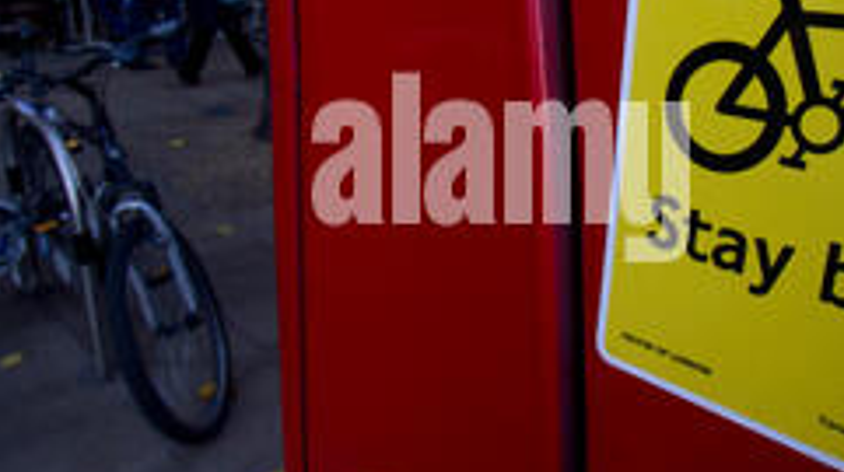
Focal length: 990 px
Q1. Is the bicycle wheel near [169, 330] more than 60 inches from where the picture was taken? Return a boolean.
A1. True

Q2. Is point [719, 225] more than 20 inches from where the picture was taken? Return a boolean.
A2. True

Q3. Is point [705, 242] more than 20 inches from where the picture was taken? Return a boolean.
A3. True

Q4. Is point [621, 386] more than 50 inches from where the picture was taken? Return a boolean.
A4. False

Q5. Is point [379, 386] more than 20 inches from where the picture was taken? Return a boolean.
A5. True

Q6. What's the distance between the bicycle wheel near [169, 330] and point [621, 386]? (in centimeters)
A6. 226.2

